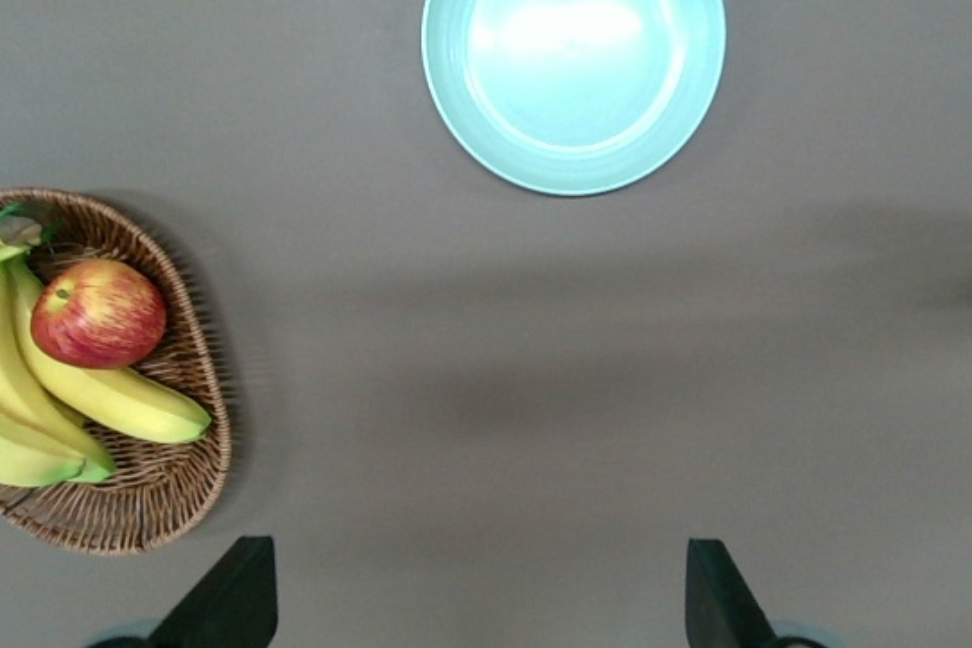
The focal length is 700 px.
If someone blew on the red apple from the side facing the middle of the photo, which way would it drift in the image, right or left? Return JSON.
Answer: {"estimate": "left"}
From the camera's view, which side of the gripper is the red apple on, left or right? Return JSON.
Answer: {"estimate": "left"}
